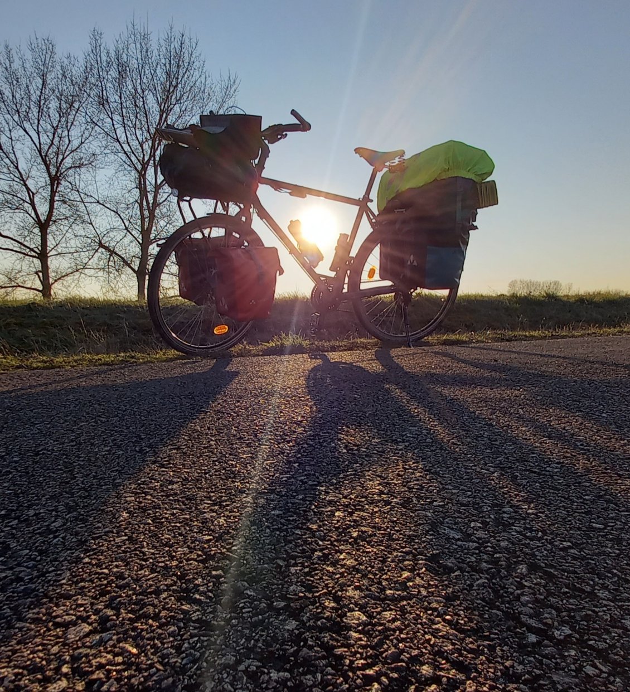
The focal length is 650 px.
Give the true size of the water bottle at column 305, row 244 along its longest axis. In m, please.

0.27

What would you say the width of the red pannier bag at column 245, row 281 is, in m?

0.28

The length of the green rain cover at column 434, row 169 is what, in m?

0.55

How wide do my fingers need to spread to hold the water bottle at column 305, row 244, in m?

0.07

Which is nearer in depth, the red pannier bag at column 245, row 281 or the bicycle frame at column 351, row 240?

red pannier bag

